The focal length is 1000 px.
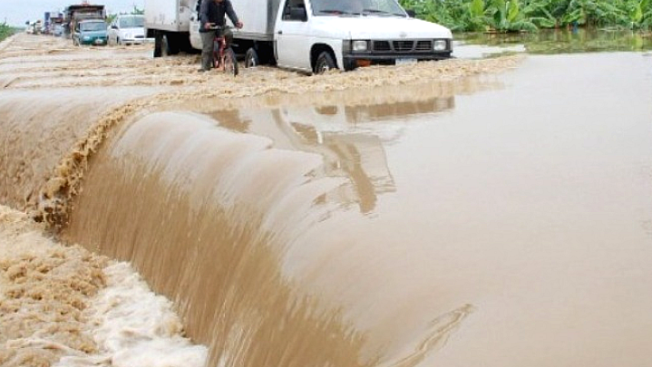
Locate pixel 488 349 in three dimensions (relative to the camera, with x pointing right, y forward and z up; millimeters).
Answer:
(524, 3209, -536)

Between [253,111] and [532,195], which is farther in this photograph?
[253,111]

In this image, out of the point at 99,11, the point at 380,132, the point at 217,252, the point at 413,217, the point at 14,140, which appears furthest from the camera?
the point at 99,11

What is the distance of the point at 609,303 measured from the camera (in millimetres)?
3501

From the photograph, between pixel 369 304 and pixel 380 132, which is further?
pixel 380 132

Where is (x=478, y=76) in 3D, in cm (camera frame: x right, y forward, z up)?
(187, 1224, 131)

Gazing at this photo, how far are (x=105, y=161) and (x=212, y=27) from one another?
22.1ft

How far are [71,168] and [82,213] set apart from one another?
0.88 meters

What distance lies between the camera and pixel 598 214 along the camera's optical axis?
15.5 feet

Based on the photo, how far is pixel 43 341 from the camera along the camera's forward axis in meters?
6.09

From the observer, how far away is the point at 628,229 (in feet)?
14.5

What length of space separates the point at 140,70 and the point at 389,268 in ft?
51.1

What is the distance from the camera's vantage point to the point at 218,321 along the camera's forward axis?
5394 millimetres

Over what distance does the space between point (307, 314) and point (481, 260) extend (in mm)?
755

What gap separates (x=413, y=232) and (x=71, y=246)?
517 centimetres

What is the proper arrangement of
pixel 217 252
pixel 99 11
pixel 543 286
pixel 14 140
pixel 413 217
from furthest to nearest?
1. pixel 99 11
2. pixel 14 140
3. pixel 217 252
4. pixel 413 217
5. pixel 543 286

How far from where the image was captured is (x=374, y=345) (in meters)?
3.58

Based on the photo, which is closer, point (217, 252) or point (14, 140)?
point (217, 252)

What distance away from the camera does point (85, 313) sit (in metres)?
6.87

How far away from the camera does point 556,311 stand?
11.4ft

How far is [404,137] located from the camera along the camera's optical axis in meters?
7.47

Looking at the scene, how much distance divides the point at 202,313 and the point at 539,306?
2.70 meters

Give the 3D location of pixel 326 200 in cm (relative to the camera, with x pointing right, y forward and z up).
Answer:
(0, 530, -9)
